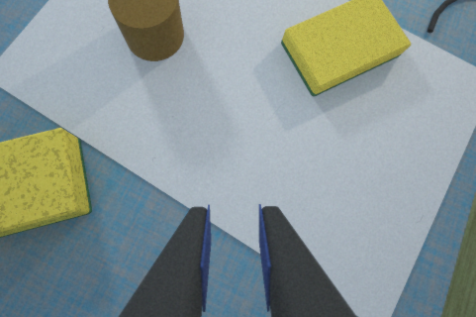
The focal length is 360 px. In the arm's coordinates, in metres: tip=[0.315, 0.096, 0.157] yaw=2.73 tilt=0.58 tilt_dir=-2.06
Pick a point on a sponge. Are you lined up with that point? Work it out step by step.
Sponge: pixel (26, 184)
Where the gripper would land: (224, 223)
Gap right in the picture: about -0.148 m
Gap up in the picture: about 0.030 m
Picture right, in the arm's axes = (cos(yaw), sin(yaw)) = (cos(2.73), sin(2.73)) = (-0.916, 0.400)
Picture up, in the arm's axes = (-sin(yaw), cos(yaw)) = (-0.400, -0.916)
Move = gap right * picture right + gap up * picture up = -0.148 * (-0.916, 0.400) + 0.030 * (-0.400, -0.916) = (0.124, -0.087) m
Goal = tip + move = (0.315, 0.096) + (0.124, -0.087) = (0.439, 0.009) m
Distance to move = sqrt(0.124^2 + (-0.087)^2) = 0.151 m
Lined up (within 0.02 m)? 0.151 >= 0.02, so no
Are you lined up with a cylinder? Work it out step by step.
Cylinder: pixel (147, 13)
Where the gripper would land: (224, 223)
Gap right in the picture: about -0.059 m
Gap up in the picture: about 0.161 m
Picture right, in the arm's axes = (cos(yaw), sin(yaw)) = (cos(2.73), sin(2.73)) = (-0.916, 0.400)
Picture up, in the arm's axes = (-sin(yaw), cos(yaw)) = (-0.400, -0.916)
Move = gap right * picture right + gap up * picture up = -0.059 * (-0.916, 0.400) + 0.161 * (-0.400, -0.916) = (-0.010, -0.171) m
Goal = tip + move = (0.315, 0.096) + (-0.010, -0.171) = (0.305, -0.075) m
Distance to move = sqrt((-0.010)^2 + (-0.171)^2) = 0.171 m
Lined up (within 0.02 m)? 0.171 >= 0.02, so no
